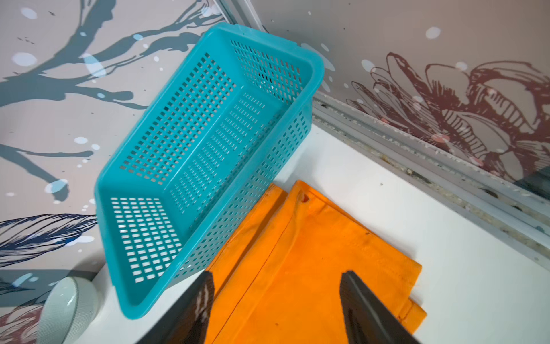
Input: Fingertips to the orange cloth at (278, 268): how far? [metres] Answer in JSON.
Output: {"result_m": 0.185}
